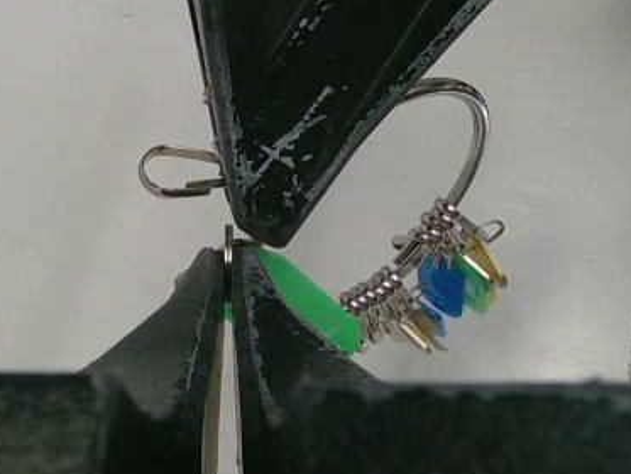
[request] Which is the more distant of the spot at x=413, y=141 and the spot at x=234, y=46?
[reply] That would be the spot at x=413, y=141.
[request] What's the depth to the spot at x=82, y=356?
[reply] Roughly 0.455 m from the viewpoint.
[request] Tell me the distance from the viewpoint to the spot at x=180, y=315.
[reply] The spot at x=180, y=315 sits about 0.101 m away.
